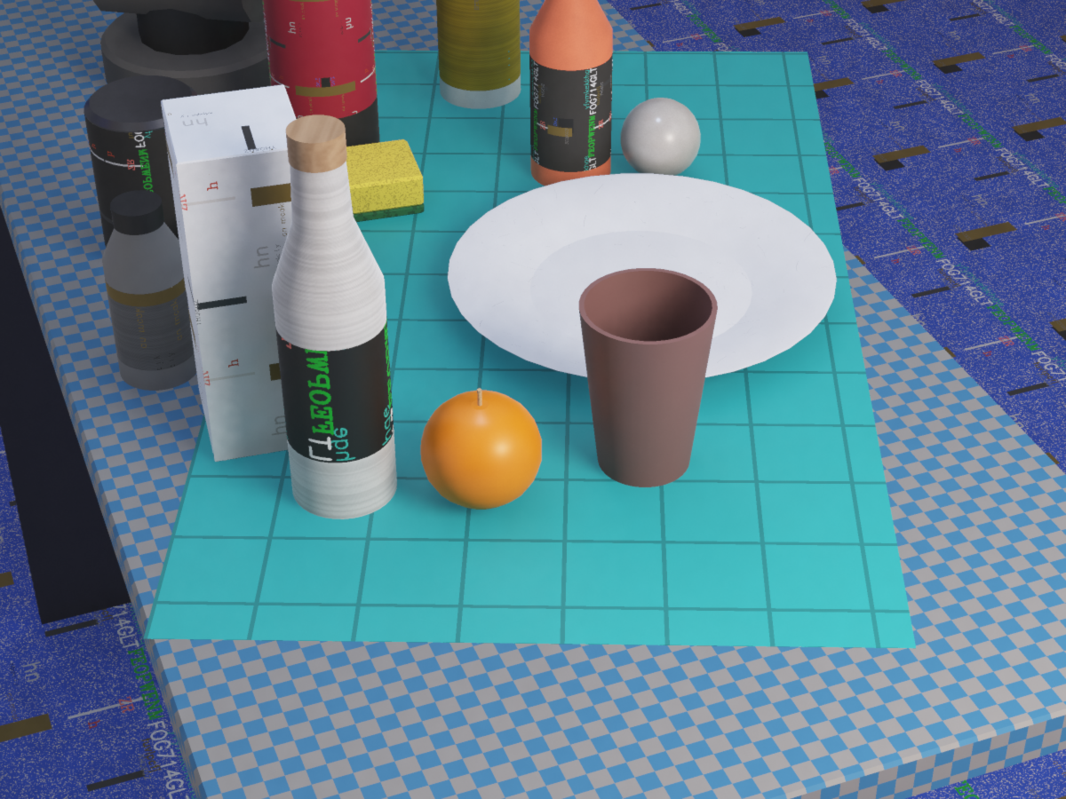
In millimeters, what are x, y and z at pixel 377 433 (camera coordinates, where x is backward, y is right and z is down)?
(-1109, -85, 19)

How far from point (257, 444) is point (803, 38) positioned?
2.638 m

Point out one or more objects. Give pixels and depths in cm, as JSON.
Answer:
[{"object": "bottle", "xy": [147, 295], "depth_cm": 119.2}, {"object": "box", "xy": [233, 255], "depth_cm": 109.7}]

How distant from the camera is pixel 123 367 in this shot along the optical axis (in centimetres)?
123.4

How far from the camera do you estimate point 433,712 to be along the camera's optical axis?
1007 mm

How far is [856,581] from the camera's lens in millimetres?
1084

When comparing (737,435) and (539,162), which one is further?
(539,162)

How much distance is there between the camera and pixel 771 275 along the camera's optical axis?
1.315 m

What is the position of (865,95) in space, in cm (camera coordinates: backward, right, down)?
(-345.9, 57.2, -52.3)

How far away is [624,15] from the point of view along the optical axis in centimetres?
372.3

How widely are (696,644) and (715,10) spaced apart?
2836 mm

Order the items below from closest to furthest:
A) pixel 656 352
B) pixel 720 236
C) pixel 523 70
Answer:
pixel 656 352 < pixel 720 236 < pixel 523 70

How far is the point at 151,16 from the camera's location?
151.3 centimetres

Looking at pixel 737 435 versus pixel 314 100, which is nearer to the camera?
pixel 737 435

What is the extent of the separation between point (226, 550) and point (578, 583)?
0.196 m

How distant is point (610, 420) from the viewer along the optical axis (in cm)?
112.6

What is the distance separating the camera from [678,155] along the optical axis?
1404mm

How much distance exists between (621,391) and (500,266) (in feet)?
0.796
